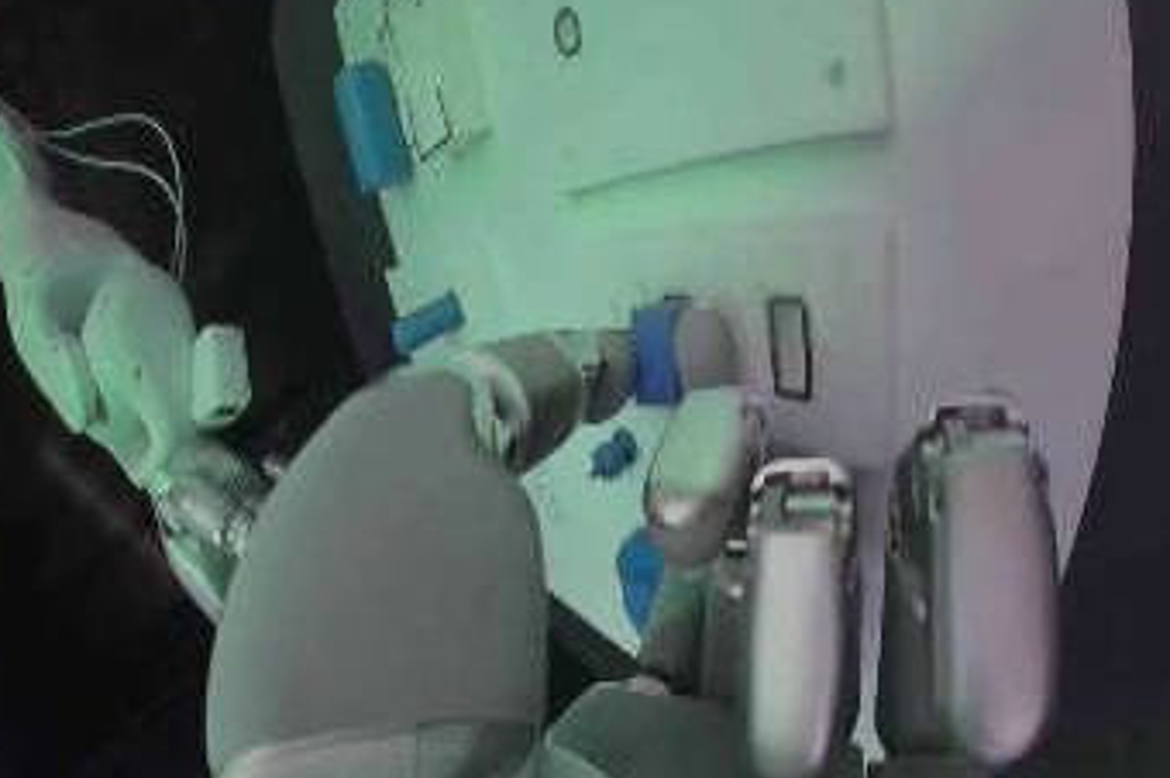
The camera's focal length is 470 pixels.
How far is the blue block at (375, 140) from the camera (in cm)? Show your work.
Actual span ≈ 6.1 cm
Edge pixels: (355, 63), (386, 183)
Span in pixels = √((386 - 355)² + (183 - 63)²) = 124 px
Distance from the camera = focal length · actual span / span in pixels = 470 · 6.1 / 124 = 23.1 cm
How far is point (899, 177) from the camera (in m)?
0.088
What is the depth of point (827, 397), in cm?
11.9
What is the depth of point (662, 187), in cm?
13.7
